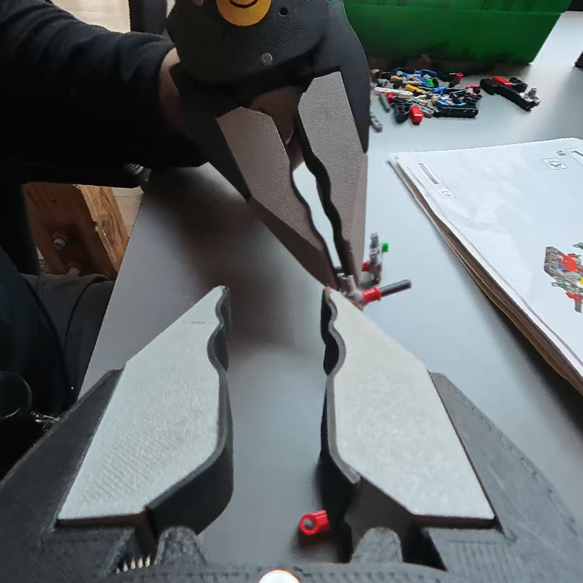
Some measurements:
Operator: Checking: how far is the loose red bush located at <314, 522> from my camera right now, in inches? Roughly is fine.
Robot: 6 in
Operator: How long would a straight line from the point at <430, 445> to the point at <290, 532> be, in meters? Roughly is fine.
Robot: 0.11 m
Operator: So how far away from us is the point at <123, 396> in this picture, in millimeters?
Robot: 83 mm
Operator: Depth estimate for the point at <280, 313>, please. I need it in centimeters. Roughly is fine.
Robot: 23 cm
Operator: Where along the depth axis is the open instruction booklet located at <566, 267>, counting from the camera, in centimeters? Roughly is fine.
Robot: 26 cm
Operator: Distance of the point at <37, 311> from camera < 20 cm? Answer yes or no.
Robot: no
